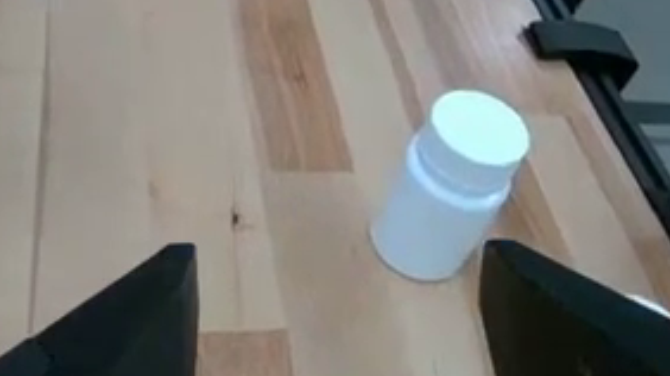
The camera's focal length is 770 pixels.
the surface at <550, 91> depth value = 16.1 inches.
distance the surface at <43, 155> to the surface at <46, 74> = 1.9 inches.
depth at the surface at <58, 158> = 12.0 inches.
straight-line distance the surface at <523, 341> to the surface at <307, 46> = 12.1 inches.
the surface at <43, 155> camera range = 11.9 inches.
range to the surface at <205, 353> = 10.6 inches.
the surface at <307, 46> distance from lens = 15.2 inches.
